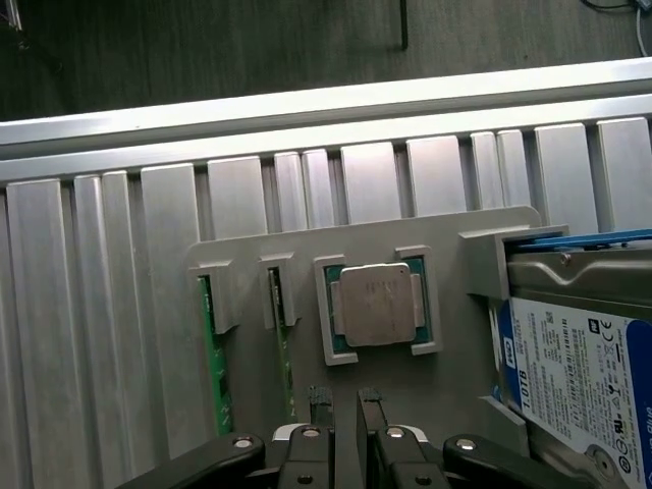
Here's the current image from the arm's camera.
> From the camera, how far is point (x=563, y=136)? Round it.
24 cm.
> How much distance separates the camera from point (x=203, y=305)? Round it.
20 cm.
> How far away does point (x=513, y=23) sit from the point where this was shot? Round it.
113 cm.
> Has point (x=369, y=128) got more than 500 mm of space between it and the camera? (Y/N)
N.
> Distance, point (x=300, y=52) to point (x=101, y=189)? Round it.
100 cm.
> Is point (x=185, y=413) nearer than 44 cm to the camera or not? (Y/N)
Y.
